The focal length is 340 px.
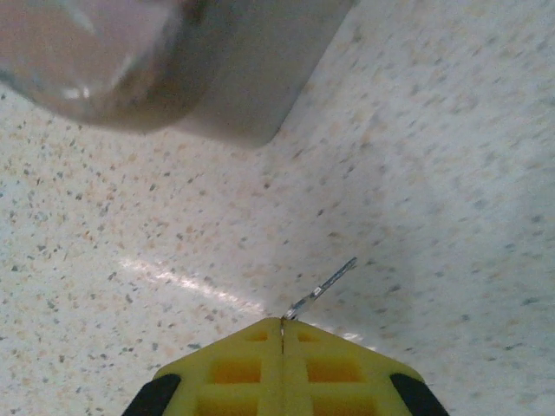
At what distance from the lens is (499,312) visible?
0.116 m

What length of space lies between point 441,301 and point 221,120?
97 mm

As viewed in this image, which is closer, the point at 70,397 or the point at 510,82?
the point at 510,82

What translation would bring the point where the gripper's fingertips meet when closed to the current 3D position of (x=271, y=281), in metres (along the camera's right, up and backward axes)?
(-0.004, 0.008, -0.036)

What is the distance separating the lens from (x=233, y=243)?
13.0cm

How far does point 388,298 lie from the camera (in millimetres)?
122

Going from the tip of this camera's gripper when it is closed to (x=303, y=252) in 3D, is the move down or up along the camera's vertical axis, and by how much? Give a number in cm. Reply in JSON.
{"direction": "up", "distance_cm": 1.9}

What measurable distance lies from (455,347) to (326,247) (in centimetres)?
5.8

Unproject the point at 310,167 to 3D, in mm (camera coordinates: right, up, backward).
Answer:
(12, 16, -122)

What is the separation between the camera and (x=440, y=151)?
0.114m

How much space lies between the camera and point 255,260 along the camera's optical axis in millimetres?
129

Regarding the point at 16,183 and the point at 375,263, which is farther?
the point at 16,183

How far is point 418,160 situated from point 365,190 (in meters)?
0.020

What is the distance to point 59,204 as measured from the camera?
143 millimetres

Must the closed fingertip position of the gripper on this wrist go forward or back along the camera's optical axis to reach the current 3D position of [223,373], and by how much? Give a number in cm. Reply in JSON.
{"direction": "back", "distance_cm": 2.0}

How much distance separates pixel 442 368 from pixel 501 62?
10.6 centimetres

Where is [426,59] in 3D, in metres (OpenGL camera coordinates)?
(0.049, 0.051, -0.112)

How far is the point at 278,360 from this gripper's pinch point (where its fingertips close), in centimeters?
2.5

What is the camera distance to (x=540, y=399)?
116 millimetres

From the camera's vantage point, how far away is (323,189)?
0.122 m

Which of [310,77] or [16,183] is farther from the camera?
[16,183]

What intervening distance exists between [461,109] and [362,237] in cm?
5.4

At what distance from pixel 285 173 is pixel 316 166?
11 mm

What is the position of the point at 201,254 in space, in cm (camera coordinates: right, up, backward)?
(-3.0, -1.7, -13.3)

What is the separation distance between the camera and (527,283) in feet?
0.371
